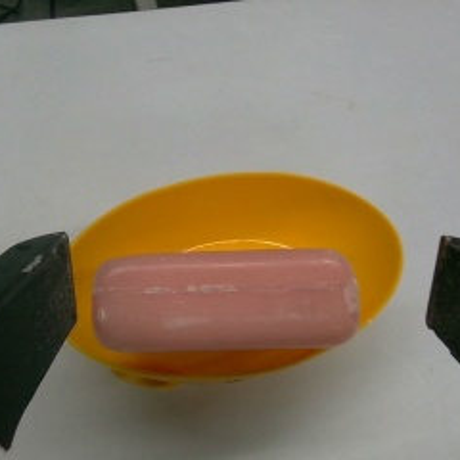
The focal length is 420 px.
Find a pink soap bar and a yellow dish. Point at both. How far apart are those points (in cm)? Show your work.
Pink soap bar: pixel (236, 299), depth ≈ 11.7 cm
Yellow dish: pixel (246, 209), depth ≈ 17.3 cm
Difference across the image ≈ 2.9 cm
Depth difference = 17.3 - 11.7 = 5.6 cm
Distance = √(difference across the image² + depth difference²) = √(2.9² + 5.6²) = 6.3 cm
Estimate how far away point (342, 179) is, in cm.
24.1
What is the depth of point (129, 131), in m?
0.25
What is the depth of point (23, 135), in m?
0.24
